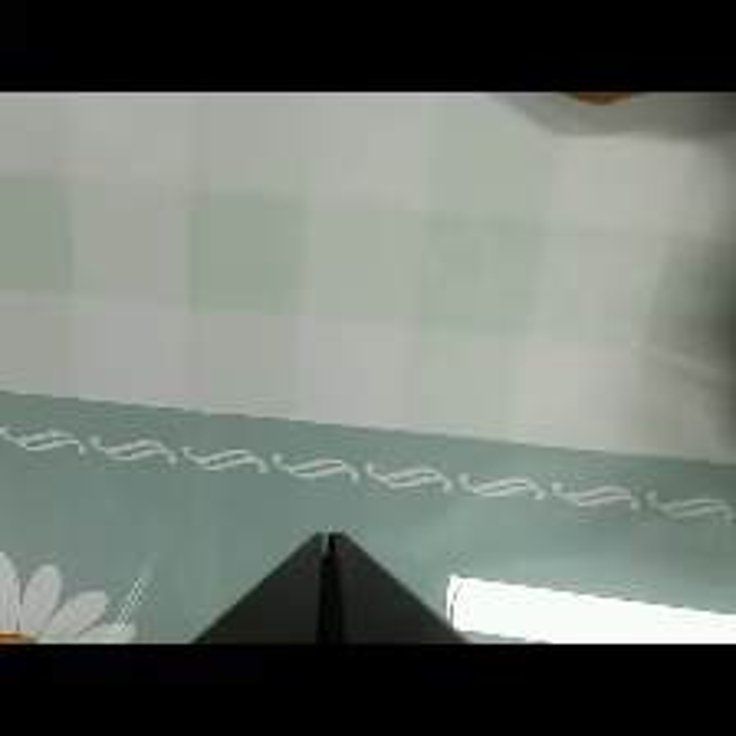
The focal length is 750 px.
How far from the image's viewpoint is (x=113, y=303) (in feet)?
0.913

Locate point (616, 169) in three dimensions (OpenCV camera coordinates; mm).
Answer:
(98, -80, 251)

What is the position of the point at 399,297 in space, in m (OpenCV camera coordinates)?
(0.029, -0.040, 0.271)

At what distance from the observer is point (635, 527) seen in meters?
0.305

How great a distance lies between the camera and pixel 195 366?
28.7 cm

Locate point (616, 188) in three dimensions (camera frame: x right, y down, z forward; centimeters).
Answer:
(9.9, -7.4, 25.3)

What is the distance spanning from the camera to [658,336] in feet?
0.893

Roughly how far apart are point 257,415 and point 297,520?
0.051 meters

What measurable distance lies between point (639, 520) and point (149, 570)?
206mm

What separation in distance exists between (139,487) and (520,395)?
15.7 cm

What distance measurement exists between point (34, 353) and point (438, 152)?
0.166 m

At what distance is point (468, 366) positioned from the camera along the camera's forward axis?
281mm

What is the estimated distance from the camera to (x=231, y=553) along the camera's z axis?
32.3 centimetres

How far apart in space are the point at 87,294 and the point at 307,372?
8.6cm

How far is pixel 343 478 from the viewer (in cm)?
30.4

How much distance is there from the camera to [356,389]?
287mm

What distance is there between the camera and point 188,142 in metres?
0.254

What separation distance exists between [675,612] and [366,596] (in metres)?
0.227
